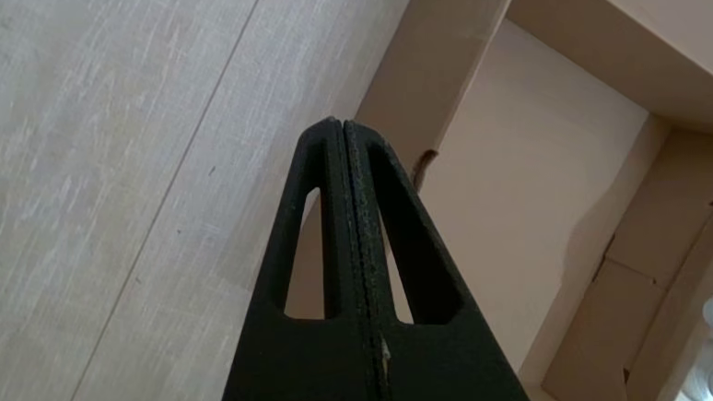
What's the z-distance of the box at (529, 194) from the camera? 59.9 cm
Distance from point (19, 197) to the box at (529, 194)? 44.8 cm
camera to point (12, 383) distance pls 44.3 cm
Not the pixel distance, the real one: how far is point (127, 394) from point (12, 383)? 8.9 cm
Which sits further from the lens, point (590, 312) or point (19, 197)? point (590, 312)
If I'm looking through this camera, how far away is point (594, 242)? 65.2 cm
